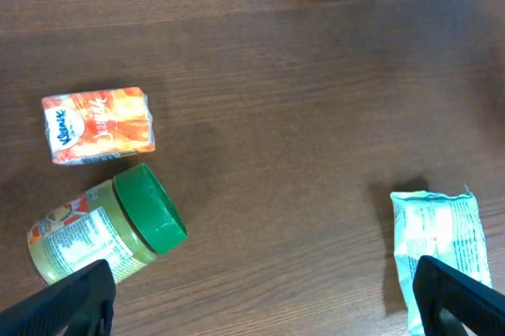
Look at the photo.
Along the approach direction, how far must the gripper still advance to reach the green-lidded jar at (118, 224), in centimetres? Format: JSON
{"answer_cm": 8.4}

What's the z-distance of the small orange tissue pack at (99, 120) from the camera, in centimetres? Format: JSON
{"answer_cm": 23.9}

Approach-axis distance from fingertips to the green-and-white plastic packet at (439, 233), please. Measure in centimetres. Format: JSON
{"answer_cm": 14.1}

left shift needed to align gripper with the small orange tissue pack at (99, 120)? Format: JSON
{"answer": true}

